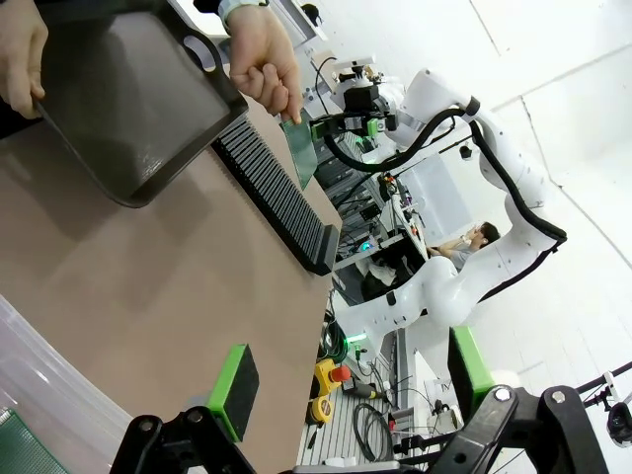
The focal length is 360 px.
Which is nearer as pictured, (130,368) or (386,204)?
(130,368)

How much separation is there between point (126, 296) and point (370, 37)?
12.493 ft

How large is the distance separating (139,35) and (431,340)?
11.555 ft

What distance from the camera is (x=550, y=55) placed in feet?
9.833

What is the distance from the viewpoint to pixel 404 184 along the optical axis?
2.704 meters

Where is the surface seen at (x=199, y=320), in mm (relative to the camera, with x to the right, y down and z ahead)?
(-158, 106, 464)

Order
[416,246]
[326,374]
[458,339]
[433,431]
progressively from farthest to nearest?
[416,246], [433,431], [326,374], [458,339]

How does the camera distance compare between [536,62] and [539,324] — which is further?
[536,62]

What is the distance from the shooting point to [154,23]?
0.508 metres

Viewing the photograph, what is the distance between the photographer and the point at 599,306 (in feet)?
8.048

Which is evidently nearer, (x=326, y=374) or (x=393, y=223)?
(x=326, y=374)

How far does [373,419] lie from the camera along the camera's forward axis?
1.041m

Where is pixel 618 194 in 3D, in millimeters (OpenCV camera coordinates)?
(3458, -553, 3017)

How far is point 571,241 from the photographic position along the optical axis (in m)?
3.129

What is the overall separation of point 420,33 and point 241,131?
11.180 feet

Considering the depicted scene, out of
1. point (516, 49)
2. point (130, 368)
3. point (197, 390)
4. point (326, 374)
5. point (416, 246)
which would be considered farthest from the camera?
point (516, 49)

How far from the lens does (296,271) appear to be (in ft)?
2.479

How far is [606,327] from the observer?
7.499 ft

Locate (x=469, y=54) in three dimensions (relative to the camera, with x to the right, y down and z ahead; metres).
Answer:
(1.663, -2.029, 3.264)

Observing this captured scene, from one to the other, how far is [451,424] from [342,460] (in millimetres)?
617

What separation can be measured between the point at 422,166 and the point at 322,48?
181.5 centimetres

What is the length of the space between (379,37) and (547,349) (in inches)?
136.60

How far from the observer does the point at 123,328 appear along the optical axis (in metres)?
0.353
